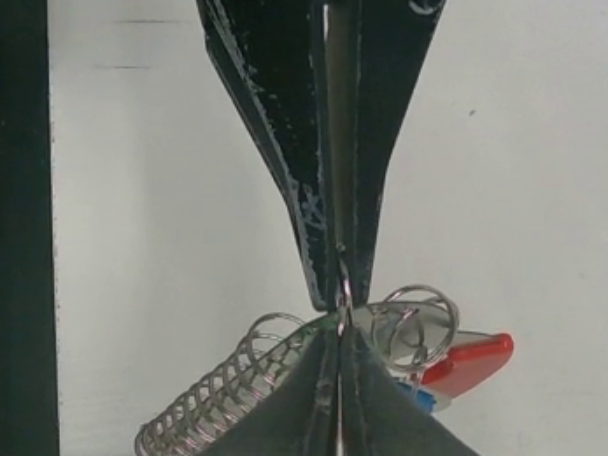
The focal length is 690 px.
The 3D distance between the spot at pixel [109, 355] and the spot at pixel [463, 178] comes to 24.4 cm.
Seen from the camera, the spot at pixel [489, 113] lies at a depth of 48.0 cm.
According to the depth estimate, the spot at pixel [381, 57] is 12.7 cm from the camera.
